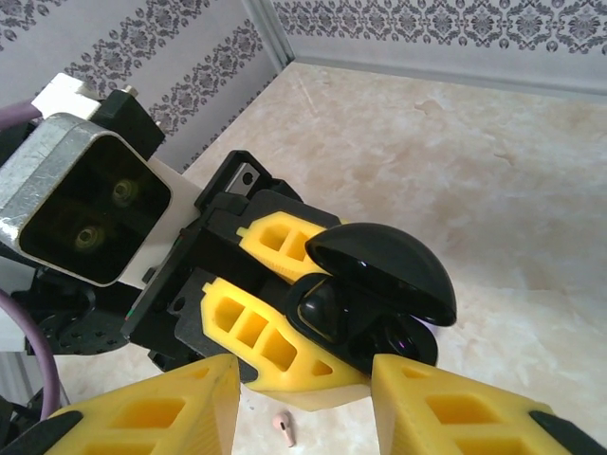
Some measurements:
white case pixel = White case not visible.
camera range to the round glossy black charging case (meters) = 0.10
